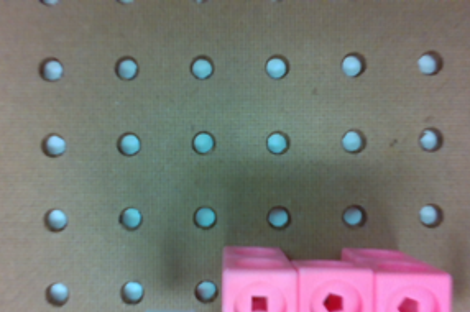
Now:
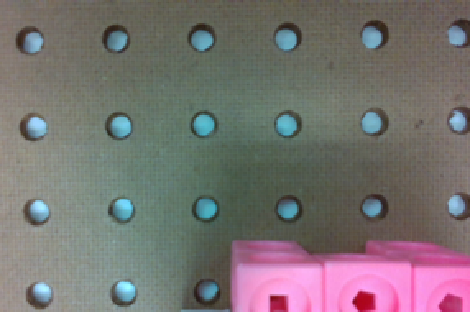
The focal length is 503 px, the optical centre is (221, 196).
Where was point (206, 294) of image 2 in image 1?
[205, 294]
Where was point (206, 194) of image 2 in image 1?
[205, 204]
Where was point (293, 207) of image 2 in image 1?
[283, 216]
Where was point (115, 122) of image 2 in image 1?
[126, 141]
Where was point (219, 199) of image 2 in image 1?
[217, 209]
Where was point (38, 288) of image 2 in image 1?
[56, 288]
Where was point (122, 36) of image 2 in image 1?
[132, 66]
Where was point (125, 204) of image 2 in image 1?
[134, 213]
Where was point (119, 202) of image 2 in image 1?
[128, 212]
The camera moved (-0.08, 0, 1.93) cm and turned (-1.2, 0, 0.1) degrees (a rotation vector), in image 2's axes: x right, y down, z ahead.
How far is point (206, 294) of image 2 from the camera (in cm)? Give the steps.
Same point in image 1: (205, 294)
Lens distortion: small
Without the rotation = (205, 294) rotated by (1.2, 0, -0.1) degrees = (205, 283)
Disparity in y = 283 - 294 = -11 px
Pixels from centre = 283 - 196 = 87 px
Depth = (focal length * move down - pixels from centre * move ahead) / disparity = (503 * 0 - 87 * 1.93) / (-11) = (0 - 167.91) / (-11) = -167.91 / (-11) = 15.3 cm
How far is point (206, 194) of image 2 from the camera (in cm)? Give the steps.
Same point in image 1: (205, 204)
Lens distortion: small
Without the rotation = (205, 204) rotated by (1.2, 0, -0.1) degrees = (205, 193)
Disparity in x = 205 - 206 = -1 px, too small to triangulate
Depth ≈ 15.1 cm
